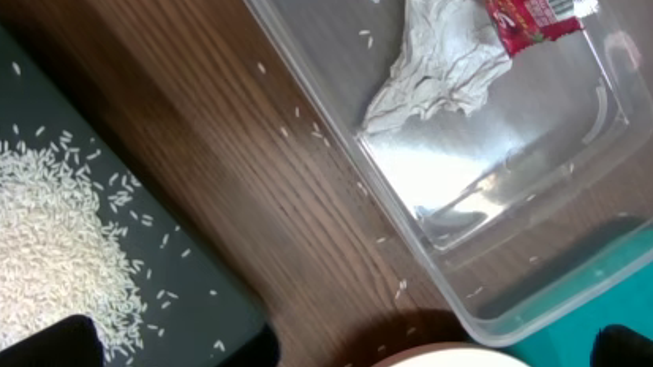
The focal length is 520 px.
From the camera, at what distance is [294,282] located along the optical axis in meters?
0.344

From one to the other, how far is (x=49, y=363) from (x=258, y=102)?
245 millimetres

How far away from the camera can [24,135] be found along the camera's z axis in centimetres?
30.4

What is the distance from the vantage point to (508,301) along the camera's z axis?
359mm

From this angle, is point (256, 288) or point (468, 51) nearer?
point (468, 51)

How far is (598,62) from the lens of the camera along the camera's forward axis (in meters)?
0.326

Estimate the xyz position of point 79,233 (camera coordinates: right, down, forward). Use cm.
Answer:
(-15.0, 3.0, 31.9)

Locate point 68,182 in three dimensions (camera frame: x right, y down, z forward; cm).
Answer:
(-15.4, -0.1, 31.2)

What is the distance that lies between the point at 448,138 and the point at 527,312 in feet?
0.393

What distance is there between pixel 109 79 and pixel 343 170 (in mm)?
150

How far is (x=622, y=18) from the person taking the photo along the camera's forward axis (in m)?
0.303

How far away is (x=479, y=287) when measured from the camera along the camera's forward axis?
35.7 cm

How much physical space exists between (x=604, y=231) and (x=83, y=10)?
367 millimetres

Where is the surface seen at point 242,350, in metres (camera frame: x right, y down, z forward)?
(-0.055, 0.111, 0.348)

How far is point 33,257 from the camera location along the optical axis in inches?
12.51

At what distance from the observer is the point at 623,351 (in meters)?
0.085

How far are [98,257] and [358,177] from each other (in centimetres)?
16.8

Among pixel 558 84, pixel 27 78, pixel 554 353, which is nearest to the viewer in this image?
pixel 27 78

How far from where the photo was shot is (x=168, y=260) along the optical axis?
1.082ft

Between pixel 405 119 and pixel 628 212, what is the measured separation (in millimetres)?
181

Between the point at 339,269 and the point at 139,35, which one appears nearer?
the point at 139,35

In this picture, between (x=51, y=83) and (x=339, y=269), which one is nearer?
(x=51, y=83)

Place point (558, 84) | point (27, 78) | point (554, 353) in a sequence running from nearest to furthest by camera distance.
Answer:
point (27, 78) → point (558, 84) → point (554, 353)
